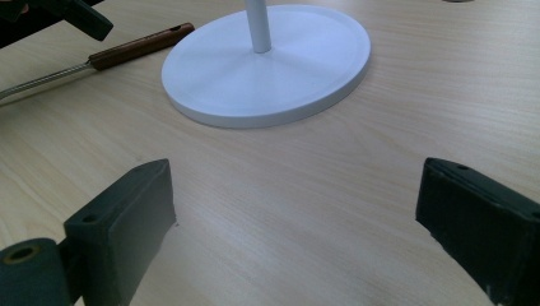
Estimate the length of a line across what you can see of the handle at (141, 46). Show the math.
Actual span ~ 12.6 cm
Opposite edges: (90, 64), (194, 29)
Span in the image = sqrt((194 - 90)**2 + (64 - 29)**2) = 110 px
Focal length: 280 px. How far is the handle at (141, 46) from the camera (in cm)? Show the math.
Depth = focal length * actual span / span in the image = 280 * 12.6 / 110 = 32.1 cm
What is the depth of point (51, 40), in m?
0.410
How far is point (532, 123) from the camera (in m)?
0.184
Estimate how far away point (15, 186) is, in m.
0.215
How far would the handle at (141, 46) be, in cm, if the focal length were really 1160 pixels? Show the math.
Depth = focal length * actual span / span in the image = 1160 * 12.6 / 110 = 132.9 cm
